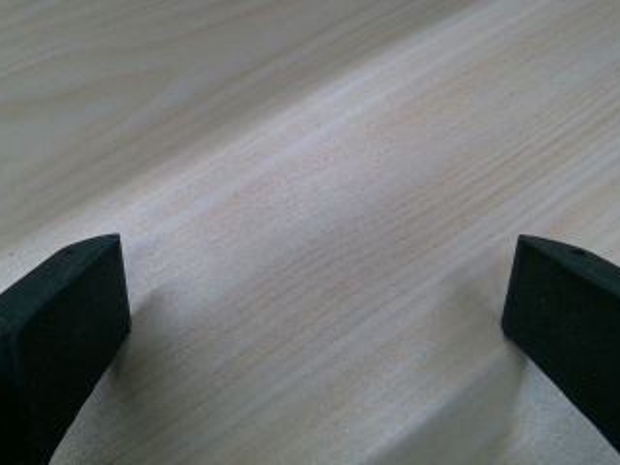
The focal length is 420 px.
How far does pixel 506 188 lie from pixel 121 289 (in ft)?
0.442

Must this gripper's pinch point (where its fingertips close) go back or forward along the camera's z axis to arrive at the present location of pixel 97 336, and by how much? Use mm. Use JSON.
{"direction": "back", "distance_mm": 31}

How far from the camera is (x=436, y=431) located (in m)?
0.117

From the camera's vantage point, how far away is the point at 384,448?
11.4 cm

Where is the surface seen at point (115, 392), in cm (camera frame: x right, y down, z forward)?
(-5.5, 4.5, 11.4)

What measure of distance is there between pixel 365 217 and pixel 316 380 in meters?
0.058

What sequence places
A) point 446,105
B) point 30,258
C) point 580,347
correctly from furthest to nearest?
point 446,105, point 30,258, point 580,347

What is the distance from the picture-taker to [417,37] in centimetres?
19.7

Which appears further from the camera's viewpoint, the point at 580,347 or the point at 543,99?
the point at 543,99

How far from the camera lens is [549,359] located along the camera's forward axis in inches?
3.53

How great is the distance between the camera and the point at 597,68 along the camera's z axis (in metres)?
0.197

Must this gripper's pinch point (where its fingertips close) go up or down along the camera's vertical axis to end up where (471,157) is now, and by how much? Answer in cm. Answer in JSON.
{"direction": "up", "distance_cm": 3.6}

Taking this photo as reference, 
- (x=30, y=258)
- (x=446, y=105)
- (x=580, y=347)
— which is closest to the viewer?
(x=580, y=347)

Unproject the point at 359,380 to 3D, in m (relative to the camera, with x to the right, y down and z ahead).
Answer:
(0.014, 0.042, 0.121)

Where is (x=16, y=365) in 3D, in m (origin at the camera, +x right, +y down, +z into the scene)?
(-0.045, 0.020, 0.061)

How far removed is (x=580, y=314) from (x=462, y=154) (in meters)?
0.097

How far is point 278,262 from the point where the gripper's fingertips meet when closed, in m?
0.027

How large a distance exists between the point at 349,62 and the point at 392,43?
0.025 m

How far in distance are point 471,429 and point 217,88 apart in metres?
0.152

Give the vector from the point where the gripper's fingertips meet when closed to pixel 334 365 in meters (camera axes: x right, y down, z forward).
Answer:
(0.006, 0.031, 0.009)

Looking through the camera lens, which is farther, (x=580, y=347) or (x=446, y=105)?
(x=446, y=105)

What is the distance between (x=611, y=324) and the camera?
7.4cm

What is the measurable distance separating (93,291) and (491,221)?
0.418 ft

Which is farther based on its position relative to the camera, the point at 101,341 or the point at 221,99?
the point at 221,99

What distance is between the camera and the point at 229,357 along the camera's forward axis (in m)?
0.121

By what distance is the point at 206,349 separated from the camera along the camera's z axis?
122 mm

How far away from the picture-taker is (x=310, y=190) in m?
0.153
